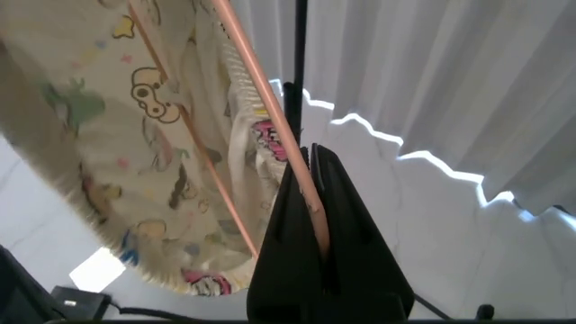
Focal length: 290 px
Tell me which of point (434, 139) and point (416, 44) sits nearer to the lens.
Answer:
Point (416, 44) is closer.
How far away from the viewer does point (543, 22) sit?
Answer:
2.8 ft from the camera.
I need the actual distance from point (409, 229) to point (512, 93), not the on-screen one.
Answer:
It's about 2.1 ft.
Which has the larger depth value, point (512, 93) or point (412, 89)?
Answer:
I think point (412, 89).
I'd like the distance from the camera to point (481, 193).
Answer:
4.3 ft from the camera.
How far from the camera would you say point (409, 229) is?
Answer:
Approximately 4.0 ft.
For the log: distance between point (416, 44) and point (543, 22)?
Answer:
1.3 ft or so.
Taking depth into account, what's the distance between point (412, 89) and point (481, 193)?
Answer:
I'd say 1.9 ft.
